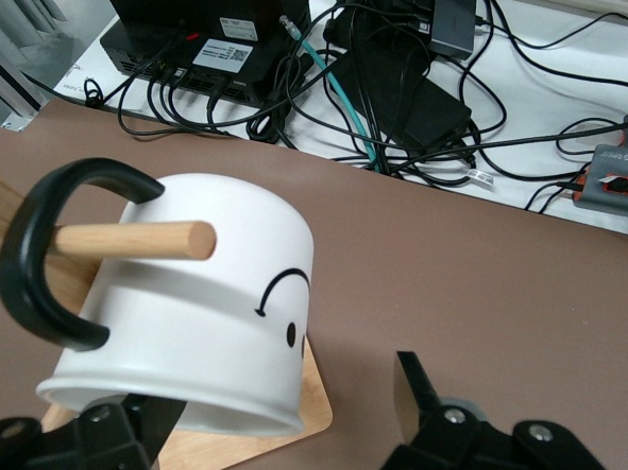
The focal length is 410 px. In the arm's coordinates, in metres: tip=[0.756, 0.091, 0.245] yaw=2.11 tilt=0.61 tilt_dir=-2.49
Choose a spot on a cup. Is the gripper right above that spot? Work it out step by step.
Cup: pixel (207, 303)
Spot straight below the gripper: (289, 378)
Offset right in the image ≈ -0.020 m
Offset up in the image ≈ 0.017 m
Image right, in the arm's axes = (cos(yaw), sin(yaw)) = (cos(2.11), sin(2.11)) = (-0.513, 0.858)
Image up, in the arm's axes = (-sin(yaw), cos(yaw)) = (-0.858, -0.513)
Move = offset right * image right + offset up * image up = -0.020 * (-0.513, 0.858) + 0.017 * (-0.858, -0.513) = (-0.004, -0.026) m
Target = tip + move = (0.756, 0.091) + (-0.004, -0.026) = (0.752, 0.065) m
Distance to move = sqrt((-0.004)^2 + (-0.026)^2) = 0.026 m
Lined up (within 0.02 m)? 0.026 >= 0.02, so no
